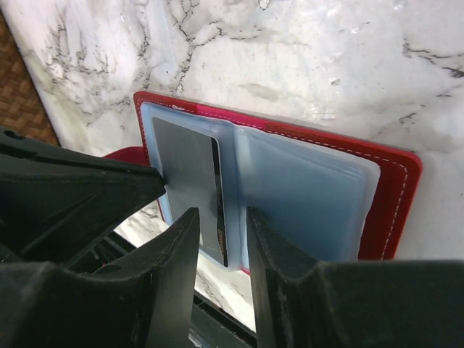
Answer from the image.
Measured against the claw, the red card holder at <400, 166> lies right.
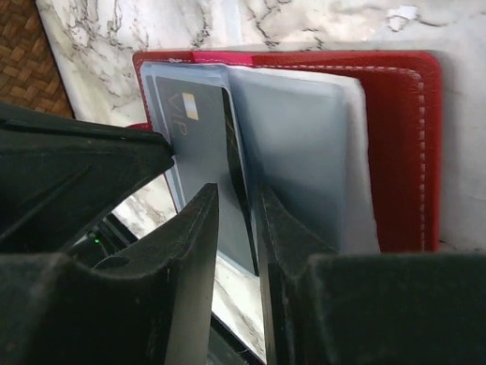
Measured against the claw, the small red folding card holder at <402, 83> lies right.
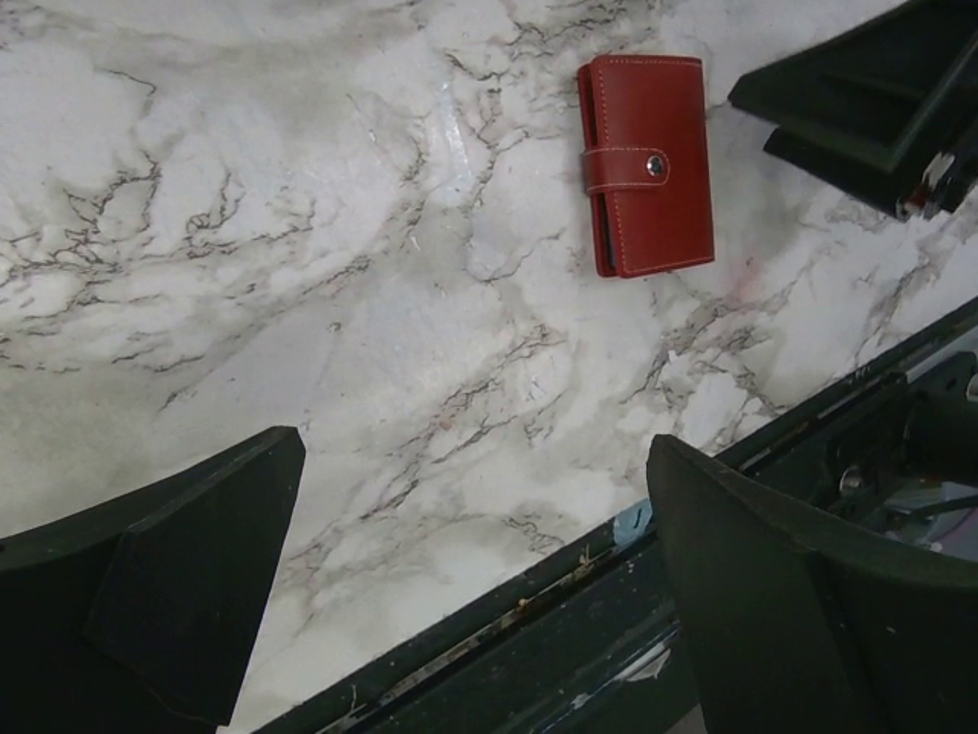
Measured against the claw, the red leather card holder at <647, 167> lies right.
